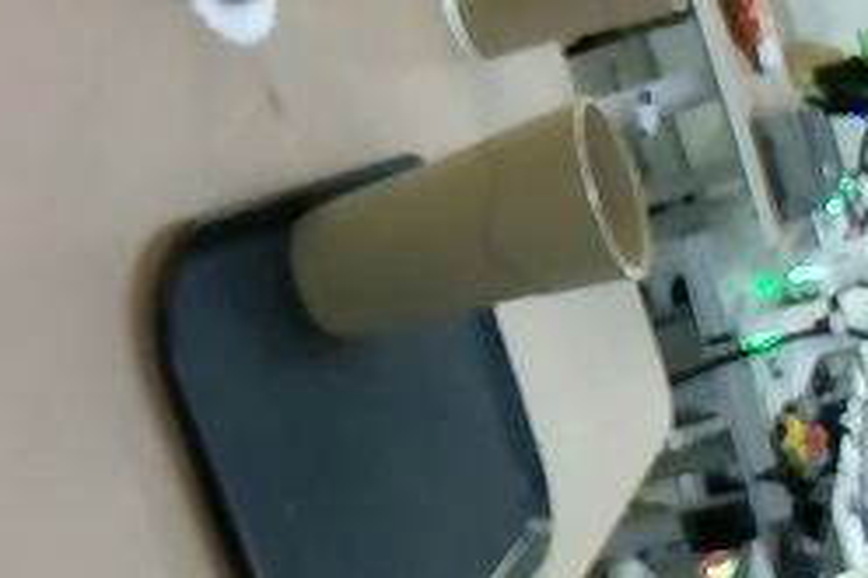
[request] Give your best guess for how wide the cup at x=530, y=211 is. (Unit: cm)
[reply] Around 7.1 cm across.
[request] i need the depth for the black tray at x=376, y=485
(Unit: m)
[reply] Maybe 0.637 m.
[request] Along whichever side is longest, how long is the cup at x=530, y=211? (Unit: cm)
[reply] Around 17.2 cm long.
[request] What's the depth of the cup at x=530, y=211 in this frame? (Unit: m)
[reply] Around 0.557 m.
